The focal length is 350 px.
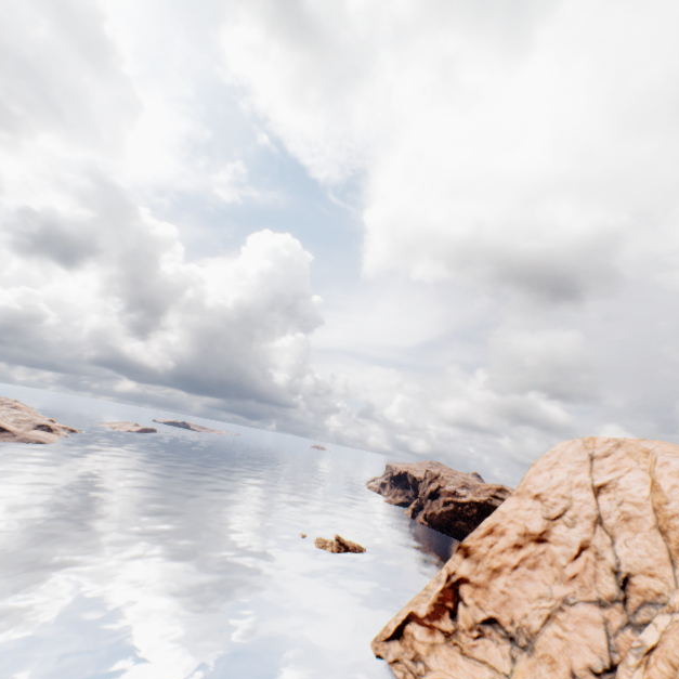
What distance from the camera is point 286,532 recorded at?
71727 millimetres

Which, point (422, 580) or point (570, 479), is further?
point (422, 580)

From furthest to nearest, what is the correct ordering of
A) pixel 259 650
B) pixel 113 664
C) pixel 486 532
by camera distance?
1. pixel 486 532
2. pixel 259 650
3. pixel 113 664

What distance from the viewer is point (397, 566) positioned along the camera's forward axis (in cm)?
6454

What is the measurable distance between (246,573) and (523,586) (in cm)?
3654

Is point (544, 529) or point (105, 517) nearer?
point (544, 529)

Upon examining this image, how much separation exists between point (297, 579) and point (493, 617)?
27.1 m

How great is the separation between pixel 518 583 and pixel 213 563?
134 ft

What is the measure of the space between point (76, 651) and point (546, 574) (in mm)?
45140

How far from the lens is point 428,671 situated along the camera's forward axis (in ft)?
112

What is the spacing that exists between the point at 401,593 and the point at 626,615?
108ft

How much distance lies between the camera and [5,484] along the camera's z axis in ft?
221

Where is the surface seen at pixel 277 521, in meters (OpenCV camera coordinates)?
(-13.91, 41.03, 77.84)

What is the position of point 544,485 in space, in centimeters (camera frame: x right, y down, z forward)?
(2574, 1850, 4381)

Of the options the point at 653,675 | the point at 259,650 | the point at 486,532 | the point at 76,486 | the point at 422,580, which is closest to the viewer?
the point at 653,675

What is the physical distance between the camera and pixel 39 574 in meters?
40.1

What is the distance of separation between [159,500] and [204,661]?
52230 millimetres

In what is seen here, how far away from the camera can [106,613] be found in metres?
35.7

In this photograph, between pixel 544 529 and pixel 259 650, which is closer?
pixel 259 650

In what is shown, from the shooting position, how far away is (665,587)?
27213 millimetres

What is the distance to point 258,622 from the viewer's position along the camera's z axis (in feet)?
129

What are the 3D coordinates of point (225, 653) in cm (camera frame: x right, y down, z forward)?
(-1094, 3024, 3330)

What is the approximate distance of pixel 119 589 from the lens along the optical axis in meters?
40.2
